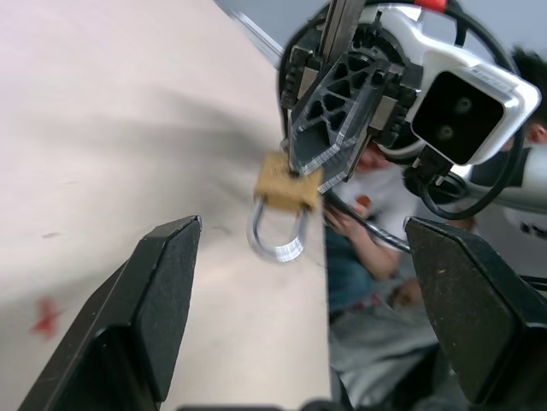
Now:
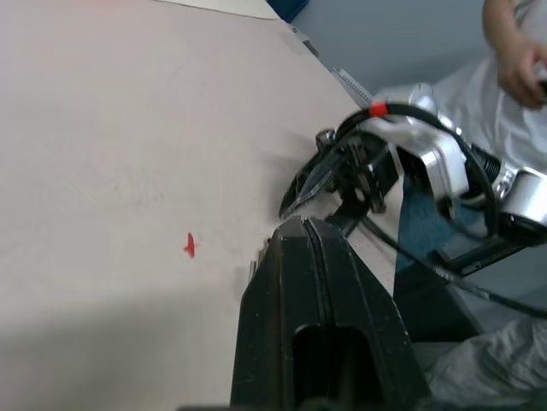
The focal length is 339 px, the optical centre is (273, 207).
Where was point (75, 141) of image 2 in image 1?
out of view
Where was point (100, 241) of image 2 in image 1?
out of view
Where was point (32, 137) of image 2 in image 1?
out of view
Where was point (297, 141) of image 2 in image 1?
[201, 120]
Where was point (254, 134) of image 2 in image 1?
[139, 120]
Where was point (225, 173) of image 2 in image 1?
[98, 193]
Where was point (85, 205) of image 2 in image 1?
out of view
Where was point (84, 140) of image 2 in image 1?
out of view
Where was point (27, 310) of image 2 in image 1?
out of view
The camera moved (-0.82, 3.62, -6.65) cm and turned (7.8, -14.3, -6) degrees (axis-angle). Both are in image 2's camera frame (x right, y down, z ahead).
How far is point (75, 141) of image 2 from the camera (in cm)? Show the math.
Match in image 1: out of view, so can't triangulate
Estimated depth ~ 18.0 cm
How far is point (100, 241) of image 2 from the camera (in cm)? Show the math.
Match in image 1: out of view, so can't triangulate
Estimated depth ~ 15.8 cm
